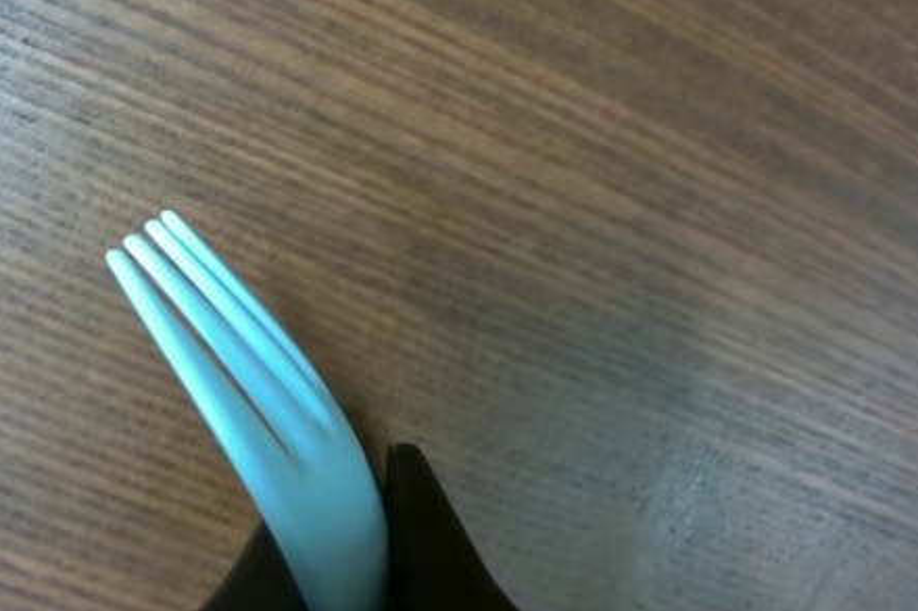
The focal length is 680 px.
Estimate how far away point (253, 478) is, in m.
0.09
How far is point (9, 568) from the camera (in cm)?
9.2
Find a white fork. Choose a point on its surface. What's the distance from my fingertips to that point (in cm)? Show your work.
Where the fingertips would meet: at (359, 479), depth ≈ 9.5 cm
White fork: at (274, 418), depth ≈ 9.3 cm
Forward = object depth − fingertip depth = 9.3 − 9.5 = -0.2 cm
Right of the fingertips ≈ -1.2 cm
Down from the fingertips ≈ -0.9 cm
Distance = √(forward² + right² + down²) = √((-0.2)² + (-1.2)² + (-0.9)²) = 1.5 cm
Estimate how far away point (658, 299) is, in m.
0.11
